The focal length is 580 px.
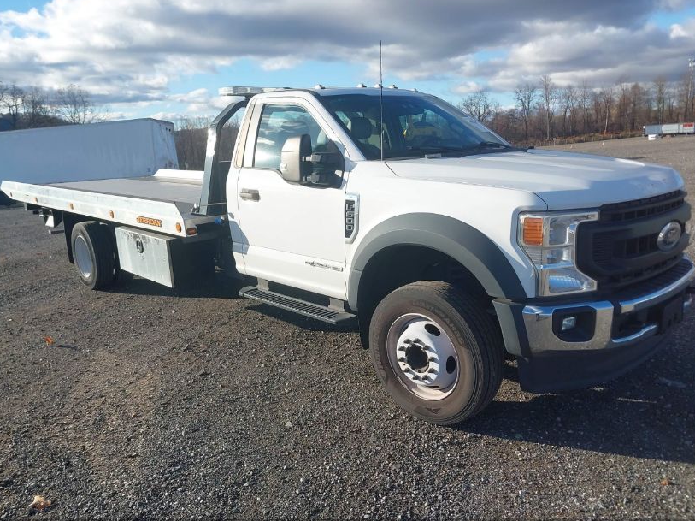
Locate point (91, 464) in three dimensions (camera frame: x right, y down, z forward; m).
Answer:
(-1.59, 1.26, 3.61)

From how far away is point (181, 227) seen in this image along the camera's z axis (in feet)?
18.3

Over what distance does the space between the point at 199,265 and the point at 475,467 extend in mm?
3797

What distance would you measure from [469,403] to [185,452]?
1.82m

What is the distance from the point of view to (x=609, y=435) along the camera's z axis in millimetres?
3636

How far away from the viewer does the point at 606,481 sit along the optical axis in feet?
10.5

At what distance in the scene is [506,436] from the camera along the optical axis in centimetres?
371

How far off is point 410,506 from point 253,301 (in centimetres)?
423

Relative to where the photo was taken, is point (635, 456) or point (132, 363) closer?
point (635, 456)

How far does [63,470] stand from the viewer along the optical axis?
3.55 m

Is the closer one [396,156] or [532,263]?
[532,263]

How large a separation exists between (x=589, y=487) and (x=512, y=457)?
461 mm

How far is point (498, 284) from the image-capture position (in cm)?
339

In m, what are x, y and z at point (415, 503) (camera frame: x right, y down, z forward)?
(0.36, 1.28, 3.09)

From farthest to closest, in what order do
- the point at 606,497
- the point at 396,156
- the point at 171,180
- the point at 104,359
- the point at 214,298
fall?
the point at 171,180
the point at 214,298
the point at 104,359
the point at 396,156
the point at 606,497

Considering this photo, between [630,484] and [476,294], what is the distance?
1501mm

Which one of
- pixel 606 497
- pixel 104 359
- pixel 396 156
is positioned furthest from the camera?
pixel 104 359

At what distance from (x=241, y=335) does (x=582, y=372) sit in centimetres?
334

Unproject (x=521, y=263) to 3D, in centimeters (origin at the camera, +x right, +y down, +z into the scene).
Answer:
(99, 1, 332)

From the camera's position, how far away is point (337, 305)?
15.5 feet

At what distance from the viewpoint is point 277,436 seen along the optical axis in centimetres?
381

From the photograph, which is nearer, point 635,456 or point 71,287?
point 635,456

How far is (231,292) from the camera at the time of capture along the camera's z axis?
7.39 meters
